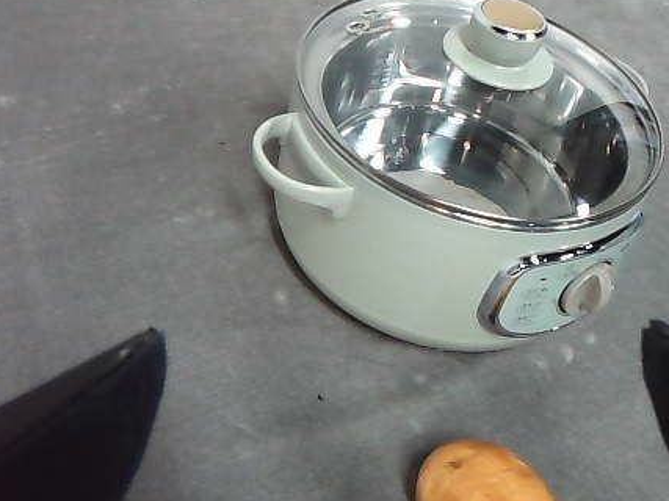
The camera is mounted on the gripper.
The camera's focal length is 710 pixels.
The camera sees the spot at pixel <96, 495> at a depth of 11.3cm.
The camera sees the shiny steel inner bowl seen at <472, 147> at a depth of 55.0cm.
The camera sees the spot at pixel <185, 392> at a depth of 43.4cm.
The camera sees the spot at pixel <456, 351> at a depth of 45.5cm.
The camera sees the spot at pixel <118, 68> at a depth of 62.0cm.
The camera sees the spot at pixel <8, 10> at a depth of 65.1cm.
